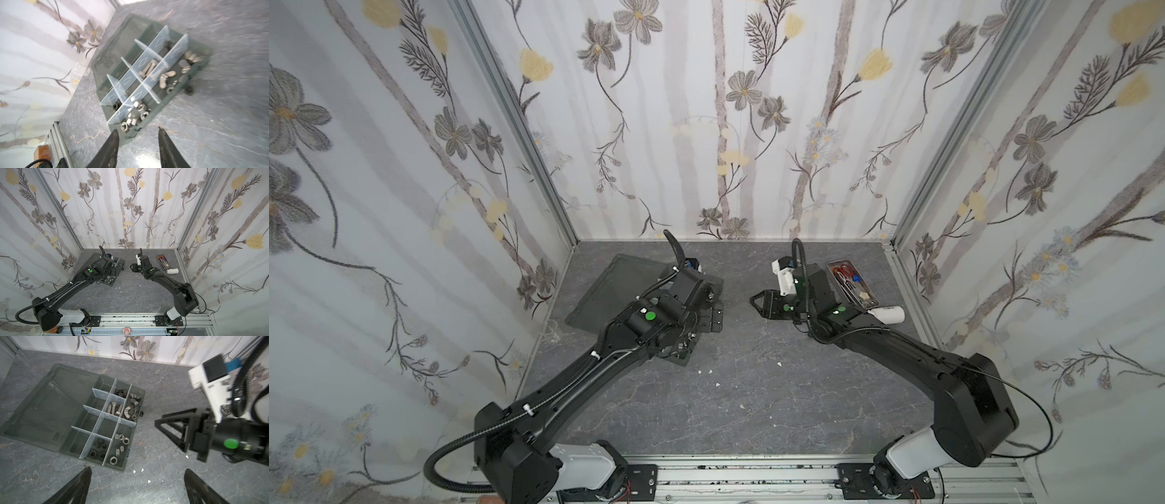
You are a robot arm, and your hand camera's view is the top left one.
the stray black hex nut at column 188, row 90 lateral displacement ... right: 121 mm
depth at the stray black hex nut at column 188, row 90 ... 222 mm
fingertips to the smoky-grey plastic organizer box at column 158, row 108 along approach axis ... 104 mm
